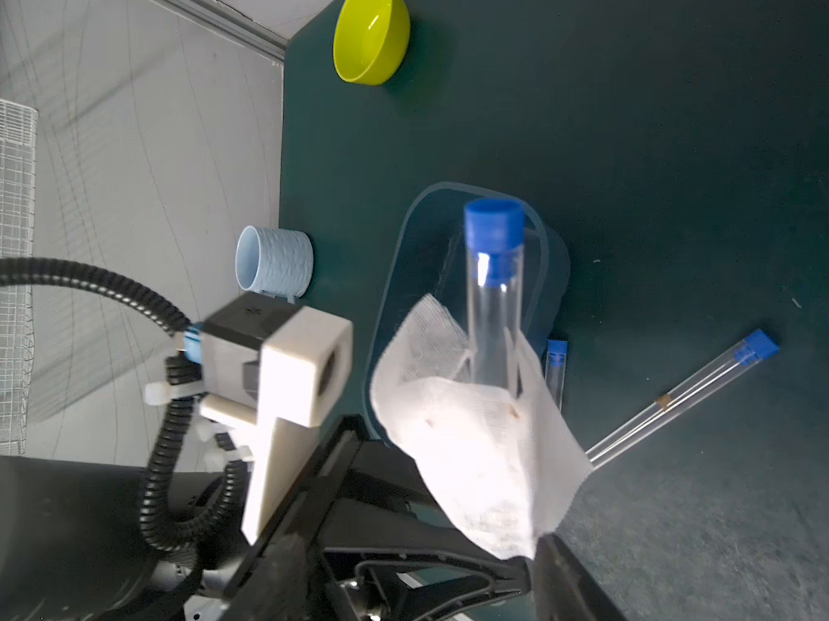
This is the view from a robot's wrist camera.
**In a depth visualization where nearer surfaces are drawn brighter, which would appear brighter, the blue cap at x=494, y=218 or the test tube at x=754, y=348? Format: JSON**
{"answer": "the blue cap"}

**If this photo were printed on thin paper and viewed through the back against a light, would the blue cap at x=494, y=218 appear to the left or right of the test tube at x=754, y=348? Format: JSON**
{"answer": "right"}

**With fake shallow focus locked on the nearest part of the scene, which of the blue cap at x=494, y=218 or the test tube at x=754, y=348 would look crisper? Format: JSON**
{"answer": "the blue cap"}

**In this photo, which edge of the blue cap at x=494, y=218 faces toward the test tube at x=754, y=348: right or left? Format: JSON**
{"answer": "right"}

